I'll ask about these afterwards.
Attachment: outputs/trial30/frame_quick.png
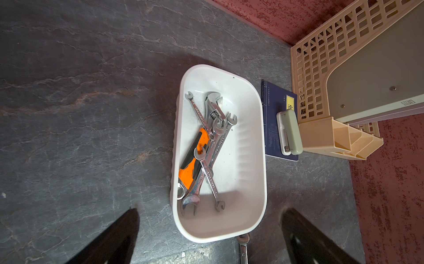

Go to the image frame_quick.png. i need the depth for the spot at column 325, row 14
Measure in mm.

431

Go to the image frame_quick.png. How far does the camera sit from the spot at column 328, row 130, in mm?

357

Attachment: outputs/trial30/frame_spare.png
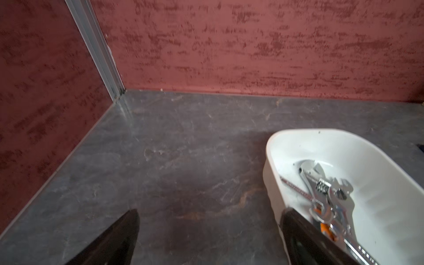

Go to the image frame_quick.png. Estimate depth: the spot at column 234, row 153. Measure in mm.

320

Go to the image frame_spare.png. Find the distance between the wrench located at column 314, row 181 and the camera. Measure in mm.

237

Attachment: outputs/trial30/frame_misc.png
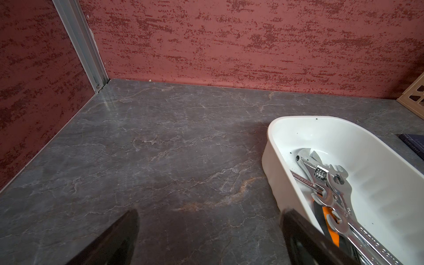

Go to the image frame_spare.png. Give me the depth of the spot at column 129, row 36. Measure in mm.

378

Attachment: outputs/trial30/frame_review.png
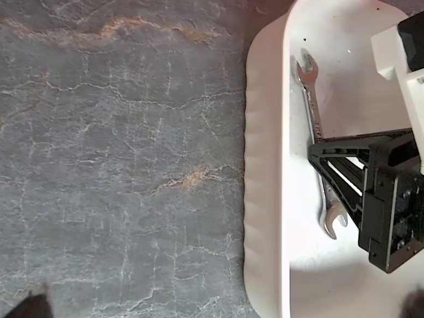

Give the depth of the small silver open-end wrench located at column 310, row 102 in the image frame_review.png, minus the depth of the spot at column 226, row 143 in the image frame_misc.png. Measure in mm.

45

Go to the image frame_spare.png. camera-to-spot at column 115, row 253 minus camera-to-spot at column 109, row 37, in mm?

-307

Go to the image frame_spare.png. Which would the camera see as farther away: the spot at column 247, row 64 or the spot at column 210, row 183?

spot at column 247, row 64

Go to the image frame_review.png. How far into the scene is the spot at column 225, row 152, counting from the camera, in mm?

287

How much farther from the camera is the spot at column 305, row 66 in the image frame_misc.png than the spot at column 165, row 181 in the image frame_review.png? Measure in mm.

157

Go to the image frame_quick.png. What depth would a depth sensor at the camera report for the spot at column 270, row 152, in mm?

364

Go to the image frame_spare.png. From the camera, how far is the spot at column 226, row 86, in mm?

450

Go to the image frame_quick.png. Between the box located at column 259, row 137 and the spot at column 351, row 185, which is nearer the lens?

box located at column 259, row 137

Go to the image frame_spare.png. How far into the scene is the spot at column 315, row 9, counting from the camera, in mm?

320

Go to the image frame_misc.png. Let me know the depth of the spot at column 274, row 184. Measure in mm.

204

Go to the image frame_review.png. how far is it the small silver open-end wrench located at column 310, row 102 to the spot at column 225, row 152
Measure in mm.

95

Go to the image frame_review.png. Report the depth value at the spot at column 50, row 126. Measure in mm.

228

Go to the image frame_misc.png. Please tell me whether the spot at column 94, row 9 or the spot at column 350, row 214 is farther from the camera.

spot at column 94, row 9

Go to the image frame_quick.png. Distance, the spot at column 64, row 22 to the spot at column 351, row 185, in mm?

866

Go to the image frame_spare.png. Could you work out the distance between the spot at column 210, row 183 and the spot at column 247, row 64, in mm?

312

